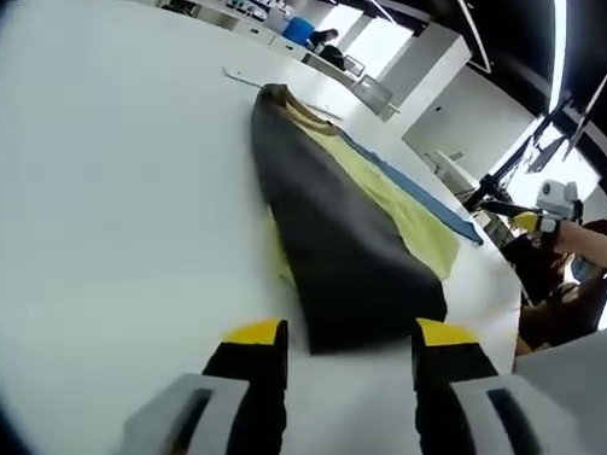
### How far away from the viewer does pixel column 205, row 29 sit?
54.0 centimeters

### How far away from the viewer does pixel column 138, row 121 sit?
16.8 centimeters

### How far away from the viewer does pixel column 391, row 7 sit?
368.3 centimeters

